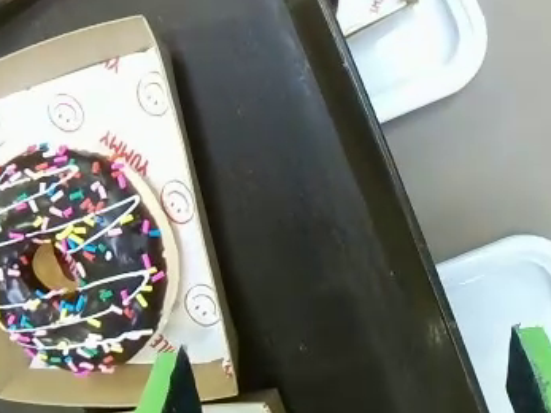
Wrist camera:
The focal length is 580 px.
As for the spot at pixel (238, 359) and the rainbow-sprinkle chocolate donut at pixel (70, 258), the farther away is the spot at pixel (238, 359).
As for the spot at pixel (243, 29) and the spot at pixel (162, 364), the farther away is the spot at pixel (243, 29).
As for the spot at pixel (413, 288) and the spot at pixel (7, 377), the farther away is the spot at pixel (7, 377).
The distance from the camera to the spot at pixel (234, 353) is 22.5 centimeters.
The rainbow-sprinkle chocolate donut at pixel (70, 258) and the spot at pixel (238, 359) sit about 8.3 centimeters from each other.
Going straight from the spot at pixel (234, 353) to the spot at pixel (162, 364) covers 9.3 centimeters.
